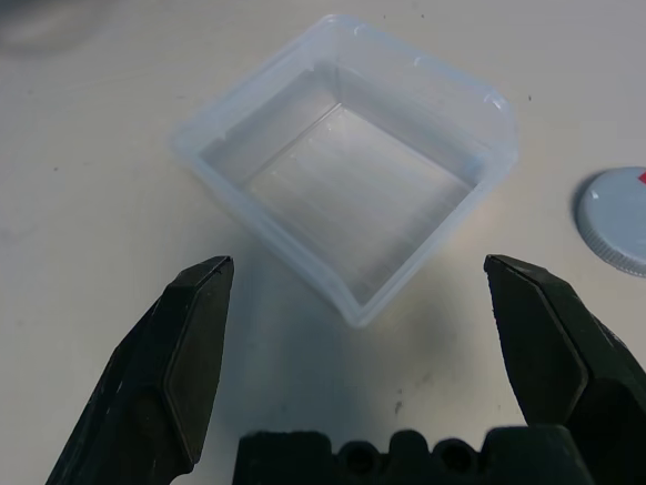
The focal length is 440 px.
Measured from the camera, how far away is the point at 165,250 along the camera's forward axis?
207 millimetres

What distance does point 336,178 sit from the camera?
21.5 cm

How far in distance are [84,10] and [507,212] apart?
1.089ft

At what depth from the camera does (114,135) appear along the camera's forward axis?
25.2 centimetres

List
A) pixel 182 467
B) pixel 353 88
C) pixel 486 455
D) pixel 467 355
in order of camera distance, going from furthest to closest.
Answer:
pixel 353 88 → pixel 467 355 → pixel 182 467 → pixel 486 455

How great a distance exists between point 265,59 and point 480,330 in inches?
7.96

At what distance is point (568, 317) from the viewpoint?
90 mm

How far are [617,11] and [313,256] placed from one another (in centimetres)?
23.5

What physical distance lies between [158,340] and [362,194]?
13.9 centimetres

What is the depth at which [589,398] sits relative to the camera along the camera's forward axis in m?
0.078

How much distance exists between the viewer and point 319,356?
0.573 feet

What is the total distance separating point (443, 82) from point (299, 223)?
10.5 centimetres

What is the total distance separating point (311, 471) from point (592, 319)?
0.216 ft

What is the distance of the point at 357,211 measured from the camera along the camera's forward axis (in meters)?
0.203

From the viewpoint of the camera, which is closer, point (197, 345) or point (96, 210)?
point (197, 345)

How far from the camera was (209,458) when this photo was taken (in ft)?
0.525

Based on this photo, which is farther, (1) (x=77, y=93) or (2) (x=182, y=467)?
(1) (x=77, y=93)

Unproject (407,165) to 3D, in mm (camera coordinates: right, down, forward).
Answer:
(41, -37, 214)

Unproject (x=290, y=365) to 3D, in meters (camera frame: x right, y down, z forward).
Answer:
(-0.013, 0.049, 0.174)

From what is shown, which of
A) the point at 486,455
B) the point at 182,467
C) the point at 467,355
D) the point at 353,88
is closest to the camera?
the point at 486,455

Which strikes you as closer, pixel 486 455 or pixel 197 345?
pixel 486 455

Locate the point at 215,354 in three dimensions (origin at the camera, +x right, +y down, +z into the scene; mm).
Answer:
(-26, 27, 107)

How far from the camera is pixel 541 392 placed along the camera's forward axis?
93 millimetres
